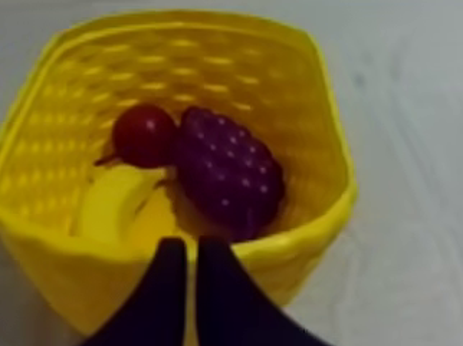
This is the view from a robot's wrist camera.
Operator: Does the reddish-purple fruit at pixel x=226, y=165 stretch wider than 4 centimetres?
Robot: yes
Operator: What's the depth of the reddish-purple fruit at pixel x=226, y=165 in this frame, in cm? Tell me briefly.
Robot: The depth is 35.6 centimetres.
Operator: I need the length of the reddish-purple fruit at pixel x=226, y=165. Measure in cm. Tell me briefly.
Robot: It measures roughly 8.7 centimetres.
